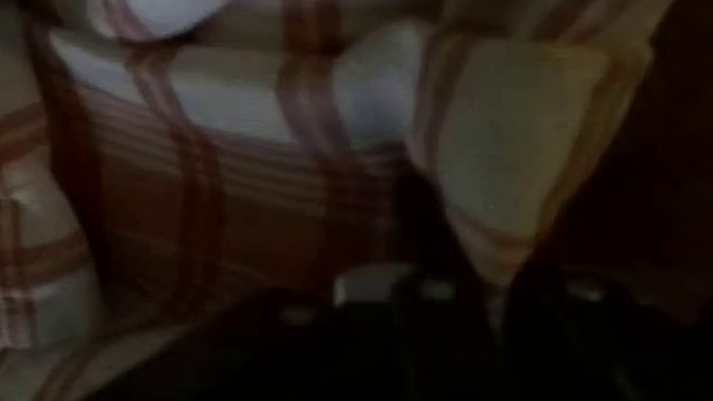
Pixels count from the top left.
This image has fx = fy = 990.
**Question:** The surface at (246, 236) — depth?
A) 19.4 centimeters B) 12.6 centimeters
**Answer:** A)

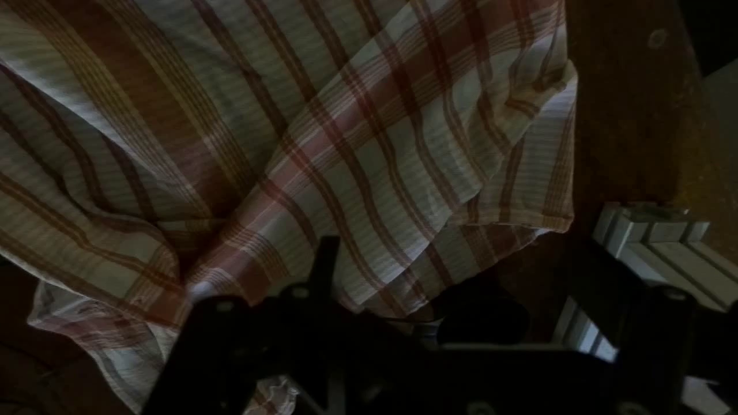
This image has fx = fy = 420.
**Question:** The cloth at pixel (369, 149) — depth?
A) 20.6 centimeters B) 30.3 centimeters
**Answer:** B)

